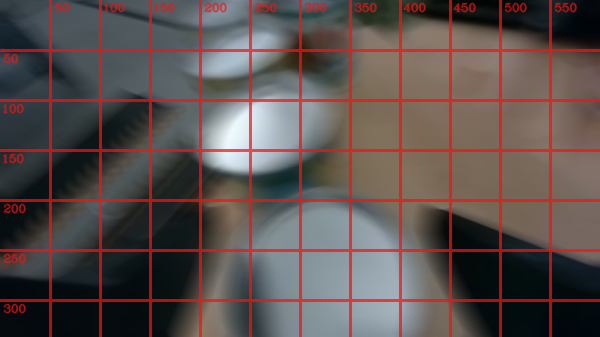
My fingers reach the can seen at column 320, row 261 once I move 4 mm left, 9 mm down and 9 mm back.
